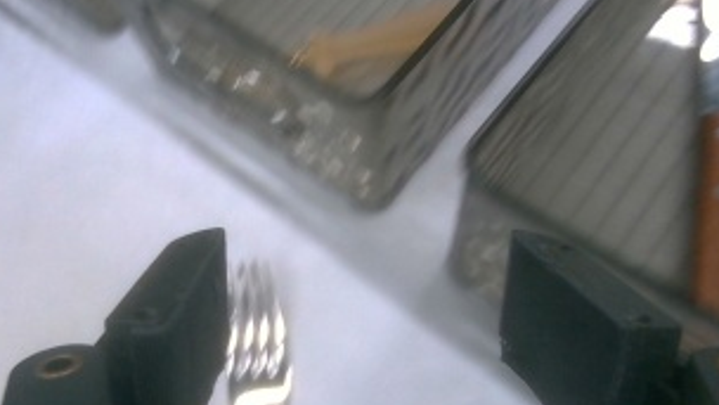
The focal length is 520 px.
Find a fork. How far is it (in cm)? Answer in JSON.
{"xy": [258, 365], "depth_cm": 20.1}
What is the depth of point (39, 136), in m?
0.265
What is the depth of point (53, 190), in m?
0.249
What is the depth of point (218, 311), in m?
0.092
